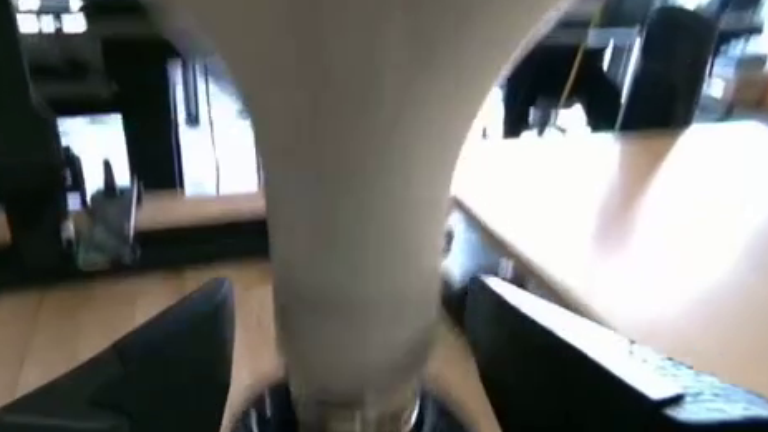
### How far apart are the fingertips and the lightbulb at column 370, row 105 in cm? Round it.
4 cm

